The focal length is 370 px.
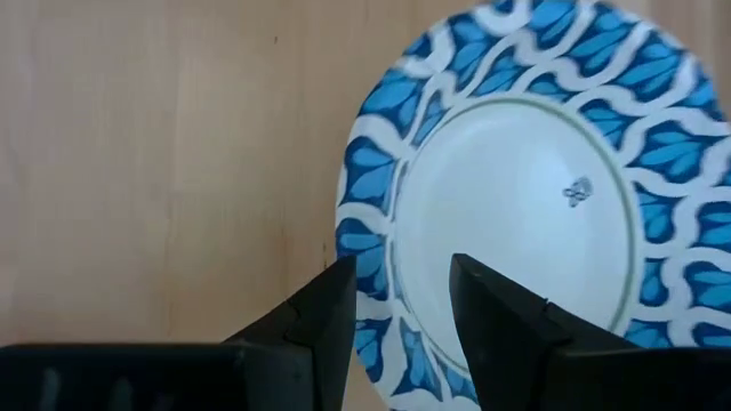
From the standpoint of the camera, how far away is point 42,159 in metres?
0.130

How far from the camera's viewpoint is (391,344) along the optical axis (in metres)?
0.115

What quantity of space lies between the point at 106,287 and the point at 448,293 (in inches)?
5.28

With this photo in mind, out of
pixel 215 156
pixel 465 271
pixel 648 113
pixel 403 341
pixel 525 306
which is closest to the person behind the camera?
pixel 525 306

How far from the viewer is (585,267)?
7.16 inches

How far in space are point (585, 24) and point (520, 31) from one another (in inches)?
1.16

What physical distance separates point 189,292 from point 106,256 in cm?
3.1

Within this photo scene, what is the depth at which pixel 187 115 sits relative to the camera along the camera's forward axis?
5.65 inches

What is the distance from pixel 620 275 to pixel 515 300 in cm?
14.3

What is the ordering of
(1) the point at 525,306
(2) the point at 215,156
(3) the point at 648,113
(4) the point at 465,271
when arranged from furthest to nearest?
(3) the point at 648,113
(2) the point at 215,156
(4) the point at 465,271
(1) the point at 525,306

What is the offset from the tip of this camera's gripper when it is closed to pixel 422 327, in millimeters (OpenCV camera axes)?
(12, 29, 42)

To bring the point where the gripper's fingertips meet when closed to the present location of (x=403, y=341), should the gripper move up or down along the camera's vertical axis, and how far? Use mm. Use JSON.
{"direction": "down", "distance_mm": 24}

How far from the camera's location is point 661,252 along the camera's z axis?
0.176m

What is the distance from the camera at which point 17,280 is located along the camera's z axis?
12.6cm

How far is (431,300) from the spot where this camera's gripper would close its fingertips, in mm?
57

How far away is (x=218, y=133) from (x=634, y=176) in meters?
0.195

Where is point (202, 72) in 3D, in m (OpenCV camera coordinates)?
(-0.066, -0.054, 0.146)

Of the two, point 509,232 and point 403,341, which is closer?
point 403,341

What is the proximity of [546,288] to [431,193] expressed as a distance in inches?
2.92

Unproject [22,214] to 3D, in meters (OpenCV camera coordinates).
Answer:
(-0.121, 0.002, 0.127)

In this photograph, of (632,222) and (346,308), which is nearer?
(346,308)

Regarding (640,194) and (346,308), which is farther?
(640,194)

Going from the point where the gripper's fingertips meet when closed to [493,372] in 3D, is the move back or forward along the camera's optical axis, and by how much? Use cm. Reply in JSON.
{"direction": "back", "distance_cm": 3.3}

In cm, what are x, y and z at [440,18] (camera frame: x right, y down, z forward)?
(3.4, -9.0, 17.4)

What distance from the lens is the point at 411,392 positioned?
0.116 m

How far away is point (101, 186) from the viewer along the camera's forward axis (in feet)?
0.440

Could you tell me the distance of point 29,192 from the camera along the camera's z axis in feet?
0.422
